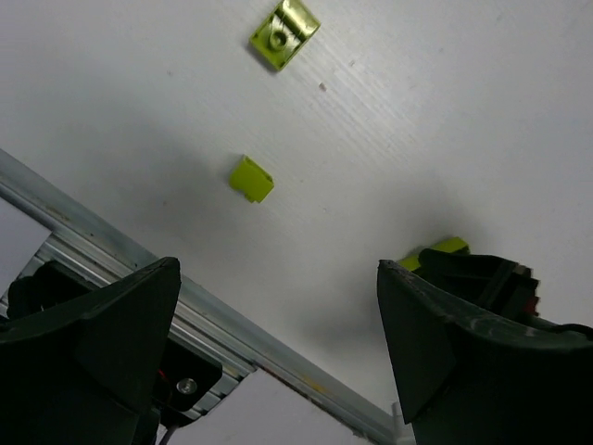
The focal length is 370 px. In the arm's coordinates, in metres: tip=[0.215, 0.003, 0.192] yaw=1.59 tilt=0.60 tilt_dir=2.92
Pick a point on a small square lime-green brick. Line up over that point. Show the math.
Small square lime-green brick: pixel (250, 178)
Going straight down, the gripper lands at: (254, 192)
Error right in the image ≈ -0.002 m
Error up in the image ≈ 0.011 m
Image right, in the arm's axes = (cos(yaw), sin(yaw)) = (cos(1.59), sin(1.59)) = (-0.019, 1.000)
Image up, in the arm's axes = (-sin(yaw), cos(yaw)) = (-1.000, -0.019)
Move = error right * image right + error up * image up = -0.002 * (-0.019, 1.000) + 0.011 * (-1.000, -0.019) = (-0.011, -0.002) m
New position = tip + move = (0.215, 0.003) + (-0.011, -0.002) = (0.204, 0.001) m
Distance to move = sqrt((-0.011)^2 + (-0.002)^2) = 0.011 m
Lined up already (within 0.02 m)? 0.011 < 0.02, so yes
